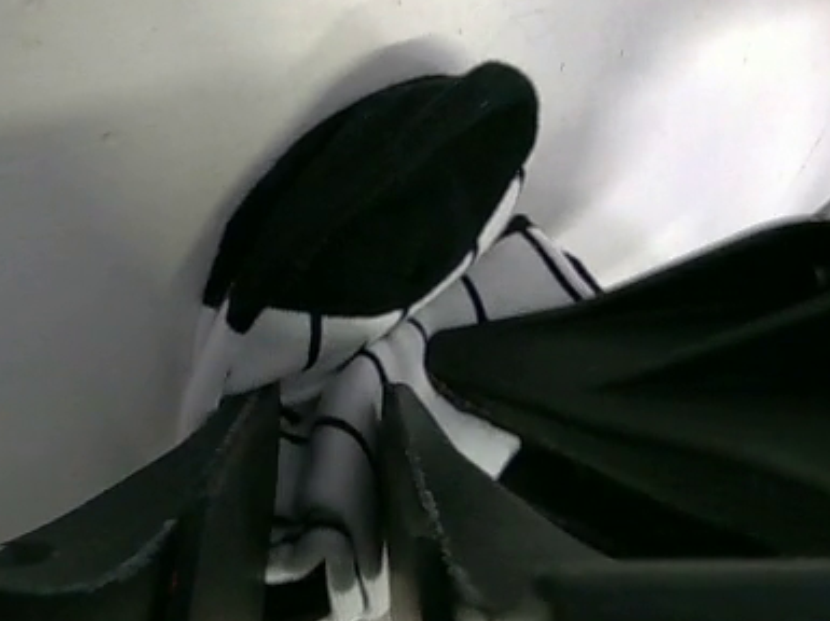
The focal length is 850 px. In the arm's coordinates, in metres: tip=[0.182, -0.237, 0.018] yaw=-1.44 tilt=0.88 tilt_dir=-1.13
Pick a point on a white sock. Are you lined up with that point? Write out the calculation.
White sock: pixel (322, 389)
Spot straight below the gripper: (325, 396)
Error right in the image: about -0.002 m
Error up in the image: about 0.004 m
Image right, in the arm's axes = (cos(yaw), sin(yaw)) = (cos(-1.44), sin(-1.44)) = (0.130, -0.991)
Image up, in the arm's axes = (-sin(yaw), cos(yaw)) = (0.991, 0.130)
Move = error right * image right + error up * image up = -0.002 * (0.130, -0.991) + 0.004 * (0.991, 0.130) = (0.004, 0.003) m
Target = tip + move = (0.182, -0.237) + (0.004, 0.003) = (0.186, -0.234) m
Distance to move = sqrt(0.004^2 + 0.003^2) = 0.005 m
Lined up (within 0.02 m)? 0.005 < 0.02, so yes
